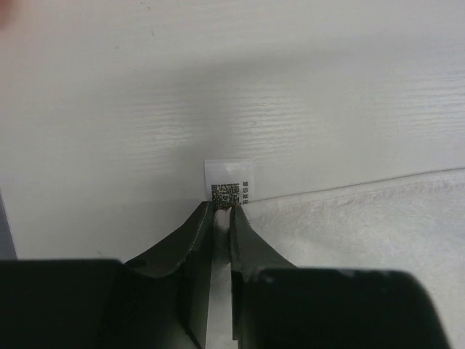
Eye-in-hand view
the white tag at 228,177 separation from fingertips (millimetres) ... 17
